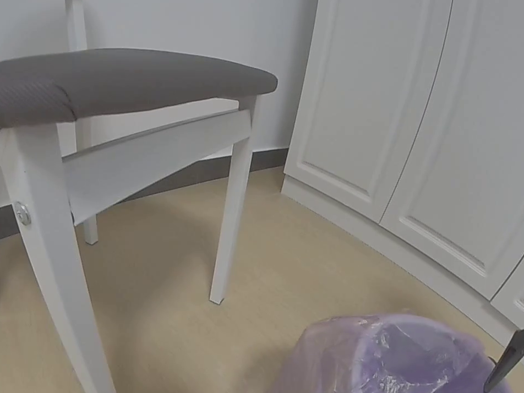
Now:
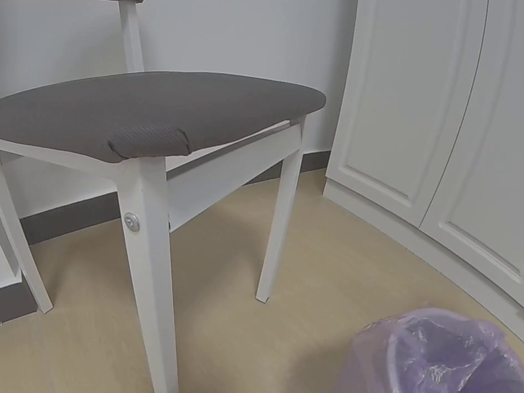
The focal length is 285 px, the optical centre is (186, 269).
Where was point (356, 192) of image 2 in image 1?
[315, 189]
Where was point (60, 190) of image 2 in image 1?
[3, 188]
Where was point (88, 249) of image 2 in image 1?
hidden
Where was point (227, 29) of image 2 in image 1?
[183, 21]
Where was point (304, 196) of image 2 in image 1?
[261, 193]
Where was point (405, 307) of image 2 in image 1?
[367, 304]
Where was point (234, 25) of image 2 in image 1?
[190, 16]
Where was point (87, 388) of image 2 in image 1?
out of view
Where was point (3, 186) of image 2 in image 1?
out of view
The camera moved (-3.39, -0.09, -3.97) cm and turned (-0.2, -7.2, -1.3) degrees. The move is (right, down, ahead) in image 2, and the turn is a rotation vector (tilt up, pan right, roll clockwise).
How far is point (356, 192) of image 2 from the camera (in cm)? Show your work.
Match in image 1: (315, 189)
Lens distortion: too large to triangulate
Estimated depth ≈ 89.2 cm
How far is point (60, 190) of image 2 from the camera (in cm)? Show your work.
Match in image 1: (3, 188)
Lens distortion: too large to triangulate
Estimated depth ≈ 74.9 cm
